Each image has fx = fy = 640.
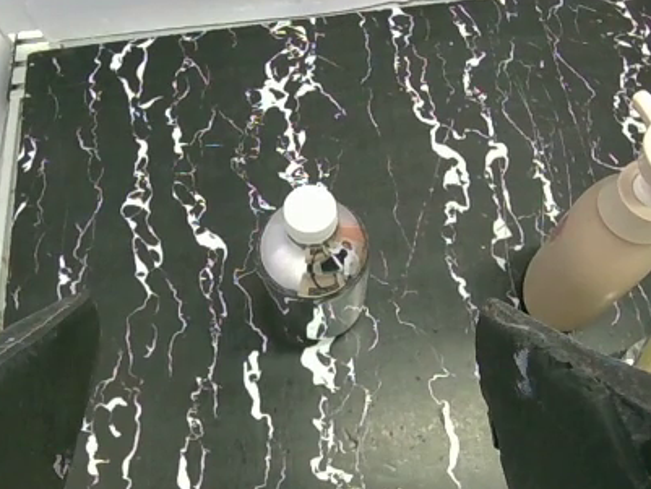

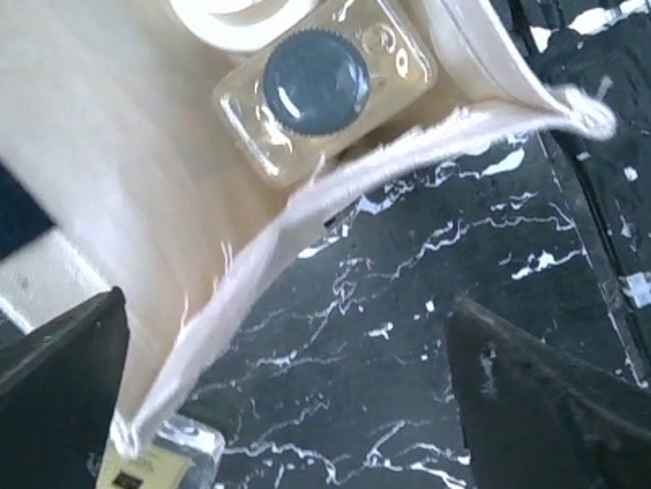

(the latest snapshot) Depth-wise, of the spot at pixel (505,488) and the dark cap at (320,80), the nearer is the spot at pixel (505,488).
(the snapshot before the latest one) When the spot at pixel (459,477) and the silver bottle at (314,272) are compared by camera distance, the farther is the spot at pixel (459,477).
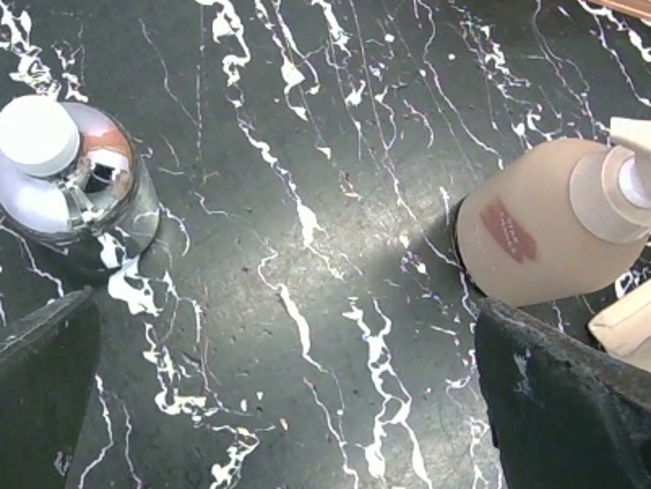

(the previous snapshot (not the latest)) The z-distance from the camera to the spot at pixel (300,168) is 23.3cm.
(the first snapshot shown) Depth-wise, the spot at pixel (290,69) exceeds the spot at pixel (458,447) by 13.9cm.
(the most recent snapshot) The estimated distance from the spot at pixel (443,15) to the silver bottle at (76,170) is 31.8cm.
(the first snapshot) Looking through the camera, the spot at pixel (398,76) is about 60.4cm away.
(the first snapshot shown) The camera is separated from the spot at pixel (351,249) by 39.9cm.
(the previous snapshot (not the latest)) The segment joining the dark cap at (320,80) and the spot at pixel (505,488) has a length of 13.8cm.
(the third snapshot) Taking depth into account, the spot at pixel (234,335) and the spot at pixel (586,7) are 37.2cm apart.
